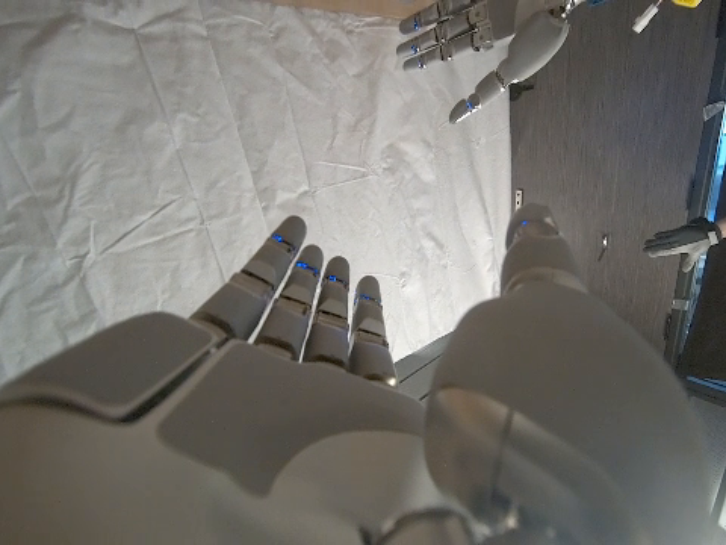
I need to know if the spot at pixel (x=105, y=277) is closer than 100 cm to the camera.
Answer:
yes
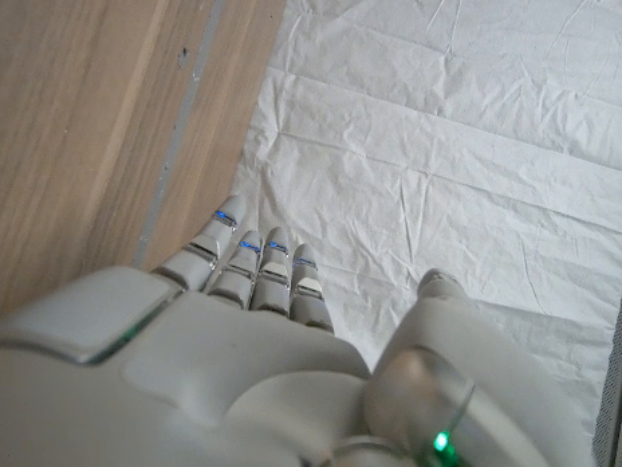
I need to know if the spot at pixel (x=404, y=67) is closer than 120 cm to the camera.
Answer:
yes
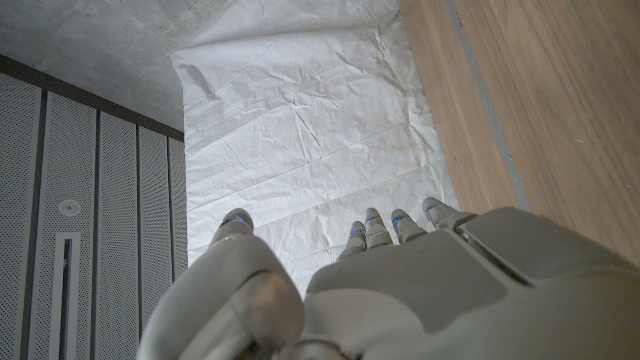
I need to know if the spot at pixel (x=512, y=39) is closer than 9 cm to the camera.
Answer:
no
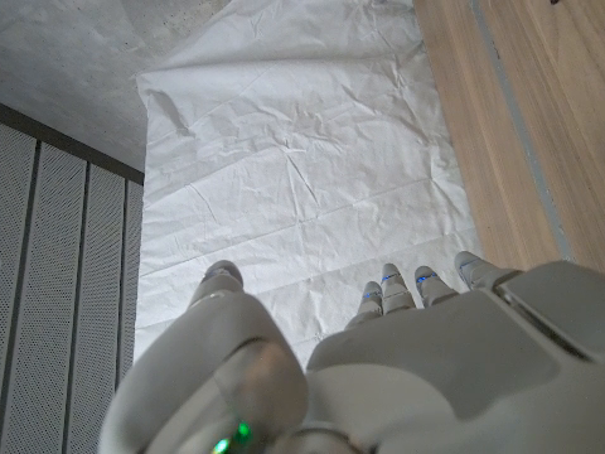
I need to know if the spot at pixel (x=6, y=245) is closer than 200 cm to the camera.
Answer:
yes
